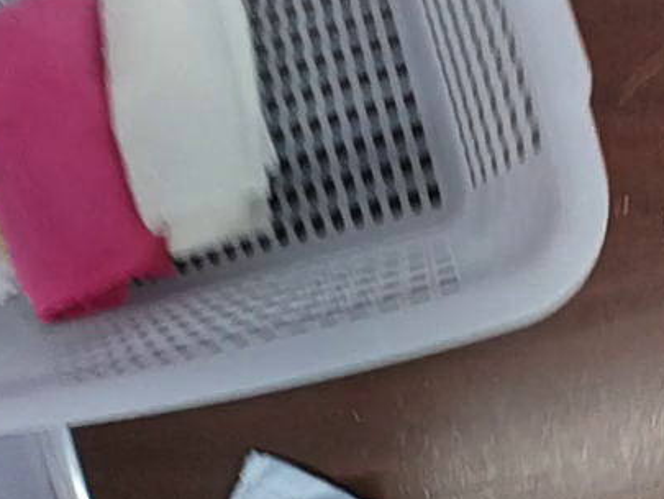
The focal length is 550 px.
Question: Which one is more in the foreground, the spot at pixel 115,450 or the spot at pixel 123,28? Reply in plain English.
Answer: Of the spot at pixel 115,450 and the spot at pixel 123,28, the shallower in depth is the spot at pixel 123,28.

Question: camera distance: the spot at pixel 100,409 less than the spot at pixel 577,250? Answer yes or no.
Answer: no

Question: Let me check the distance from the spot at pixel 123,28 to the spot at pixel 446,109. Reply in plain English.
Answer: The 3D distance between the spot at pixel 123,28 and the spot at pixel 446,109 comes to 14.8 centimeters.

